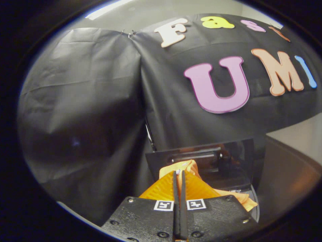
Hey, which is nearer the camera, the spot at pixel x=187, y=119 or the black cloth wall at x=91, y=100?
the black cloth wall at x=91, y=100

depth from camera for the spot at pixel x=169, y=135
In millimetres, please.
Somewhere near 524 millimetres.

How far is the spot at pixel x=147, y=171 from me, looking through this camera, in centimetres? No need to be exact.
46 centimetres from the camera.

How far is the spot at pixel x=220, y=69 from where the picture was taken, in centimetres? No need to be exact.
I'd say 40 centimetres.

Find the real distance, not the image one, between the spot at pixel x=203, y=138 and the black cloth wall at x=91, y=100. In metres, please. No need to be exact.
The distance is about 0.52 metres.

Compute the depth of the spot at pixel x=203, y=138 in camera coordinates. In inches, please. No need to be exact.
The spot at pixel x=203, y=138 sits about 19 inches away.

